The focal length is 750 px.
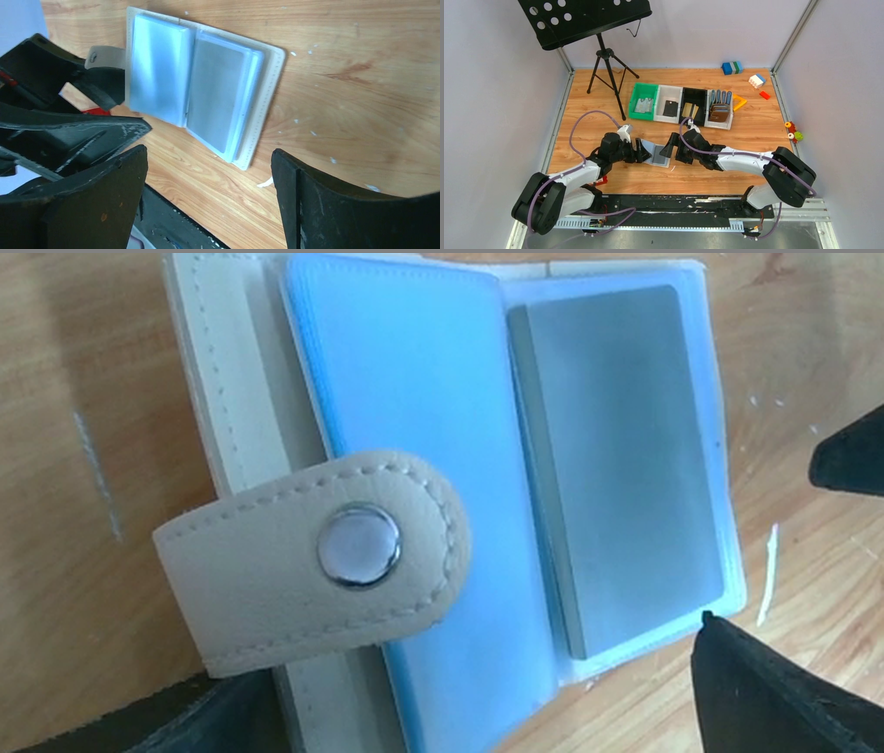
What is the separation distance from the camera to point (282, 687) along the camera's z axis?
0.120m

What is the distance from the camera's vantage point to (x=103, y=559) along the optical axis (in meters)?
0.136

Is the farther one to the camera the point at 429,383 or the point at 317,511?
the point at 429,383

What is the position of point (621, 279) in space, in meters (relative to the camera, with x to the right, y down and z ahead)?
(0.045, -0.055, 0.185)

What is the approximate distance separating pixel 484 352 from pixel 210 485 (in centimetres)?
5.9

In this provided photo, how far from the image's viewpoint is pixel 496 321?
6.39 inches

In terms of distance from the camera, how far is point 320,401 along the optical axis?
0.119 m

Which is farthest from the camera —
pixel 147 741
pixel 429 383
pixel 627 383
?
pixel 627 383

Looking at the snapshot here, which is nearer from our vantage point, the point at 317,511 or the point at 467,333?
the point at 317,511

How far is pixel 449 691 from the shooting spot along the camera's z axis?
0.137 m

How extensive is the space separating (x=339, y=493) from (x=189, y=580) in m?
0.024

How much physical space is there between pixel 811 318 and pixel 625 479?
116mm

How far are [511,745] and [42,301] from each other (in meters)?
0.134

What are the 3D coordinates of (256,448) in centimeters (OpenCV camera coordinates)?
(-2.7, -0.8, 11.4)

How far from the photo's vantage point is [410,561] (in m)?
0.092

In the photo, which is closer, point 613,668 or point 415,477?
point 415,477

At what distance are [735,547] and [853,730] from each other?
13.2 cm

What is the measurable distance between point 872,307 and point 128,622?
0.267 meters

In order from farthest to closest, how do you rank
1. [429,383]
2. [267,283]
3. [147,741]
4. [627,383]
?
[627,383], [429,383], [267,283], [147,741]

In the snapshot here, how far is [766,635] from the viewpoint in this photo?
0.235 meters

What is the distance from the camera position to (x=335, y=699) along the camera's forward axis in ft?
0.401

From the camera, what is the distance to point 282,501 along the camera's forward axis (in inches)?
3.70

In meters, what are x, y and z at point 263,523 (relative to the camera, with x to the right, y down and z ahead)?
(-0.022, 0.003, 0.095)
